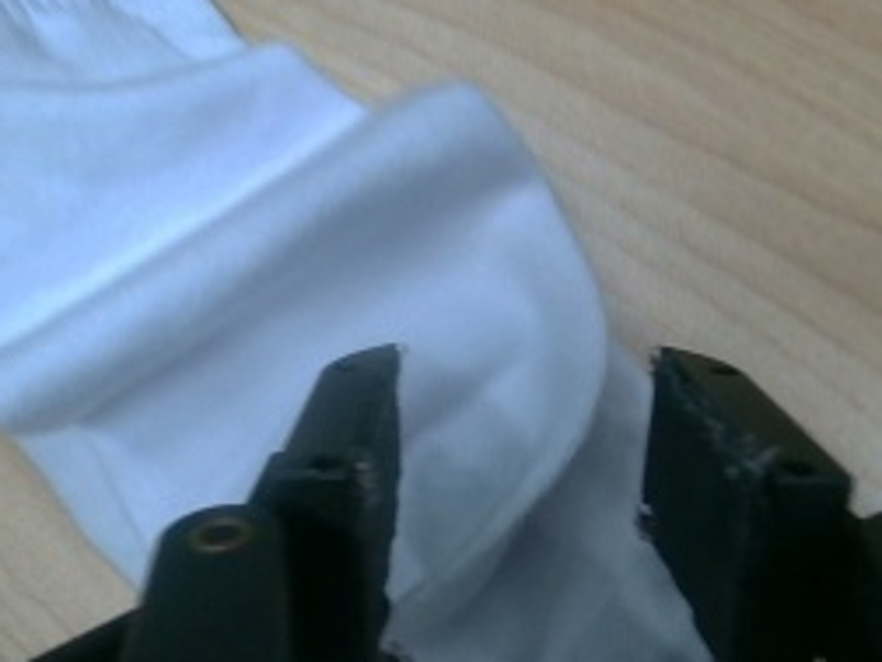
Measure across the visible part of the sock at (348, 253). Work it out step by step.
Real size ≈ 9.4 cm
Endpoints: (106, 548), (480, 94)
Size in the image = √((480 − 106)² + (548 − 94)²) = 588 px
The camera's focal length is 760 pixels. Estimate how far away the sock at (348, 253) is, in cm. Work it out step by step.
Distance from the camera = focal length × real size / size in the image = 760 × 9.4 / 588 = 12.1 cm
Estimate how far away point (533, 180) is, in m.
0.126
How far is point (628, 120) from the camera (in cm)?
14.1
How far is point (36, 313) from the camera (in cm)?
12.2
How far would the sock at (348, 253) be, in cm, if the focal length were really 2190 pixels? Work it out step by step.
Distance from the camera = focal length × real size / size in the image = 2190 × 9.4 / 588 = 35.0 cm
